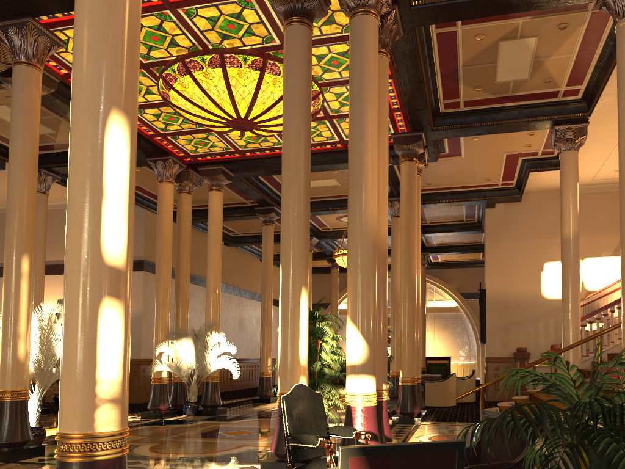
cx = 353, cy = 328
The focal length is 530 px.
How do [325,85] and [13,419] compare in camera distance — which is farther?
[325,85]

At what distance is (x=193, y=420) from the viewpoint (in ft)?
37.4

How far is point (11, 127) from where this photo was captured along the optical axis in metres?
7.20

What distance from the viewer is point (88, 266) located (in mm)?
2851

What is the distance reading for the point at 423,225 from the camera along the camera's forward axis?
19.5m

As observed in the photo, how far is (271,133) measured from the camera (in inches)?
412

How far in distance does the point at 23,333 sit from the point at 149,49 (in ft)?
15.6

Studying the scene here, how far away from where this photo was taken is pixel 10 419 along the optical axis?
6.96 m

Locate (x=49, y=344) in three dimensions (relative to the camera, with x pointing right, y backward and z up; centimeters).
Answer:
(-436, -759, -22)

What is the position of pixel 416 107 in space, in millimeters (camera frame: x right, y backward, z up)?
(1086, -9734, 4058)

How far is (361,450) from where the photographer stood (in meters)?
2.42

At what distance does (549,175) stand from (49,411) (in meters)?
14.3

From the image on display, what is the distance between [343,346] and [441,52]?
68.3 feet

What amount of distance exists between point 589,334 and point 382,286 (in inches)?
220

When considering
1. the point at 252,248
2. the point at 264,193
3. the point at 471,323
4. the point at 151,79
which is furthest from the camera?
the point at 471,323

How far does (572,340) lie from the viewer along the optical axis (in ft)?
33.8

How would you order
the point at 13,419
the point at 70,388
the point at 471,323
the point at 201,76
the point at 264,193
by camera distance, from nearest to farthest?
the point at 70,388 < the point at 13,419 < the point at 201,76 < the point at 264,193 < the point at 471,323

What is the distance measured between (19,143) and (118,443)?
622 centimetres

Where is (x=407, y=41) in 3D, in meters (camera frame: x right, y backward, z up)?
(0.71, -7.69, 4.17)

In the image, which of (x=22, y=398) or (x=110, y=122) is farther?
(x=22, y=398)

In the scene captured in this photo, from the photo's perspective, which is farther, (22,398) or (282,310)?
(22,398)

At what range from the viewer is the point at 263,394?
15.7m

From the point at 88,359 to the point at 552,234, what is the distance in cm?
1527
